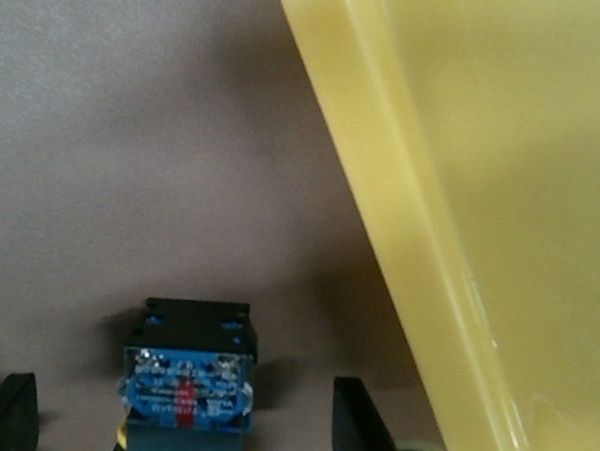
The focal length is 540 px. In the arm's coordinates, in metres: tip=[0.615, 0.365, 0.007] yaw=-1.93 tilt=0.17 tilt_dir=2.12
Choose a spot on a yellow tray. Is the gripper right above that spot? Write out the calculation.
Yellow tray: at (475, 0)
Spot straight below the gripper: (189, 391)
Offset right in the image ≈ 0.076 m
Offset up in the image ≈ 0.112 m
Image right, in the arm's axes = (cos(yaw), sin(yaw)) = (cos(-1.93), sin(-1.93)) = (-0.352, -0.936)
Image up, in the arm's axes = (-sin(yaw), cos(yaw)) = (0.936, -0.352)
Move = offset right × image right + offset up × image up = 0.076 × (-0.352, -0.936) + 0.112 × (0.936, -0.352) = (0.078, -0.111) m
Goal = tip + move = (0.615, 0.365) + (0.078, -0.111) = (0.693, 0.254) m
Length of the move = √(0.078² + (-0.111)²) = 0.136 m
Lined up (within 0.02 m)? 0.136 ≥ 0.02, so no
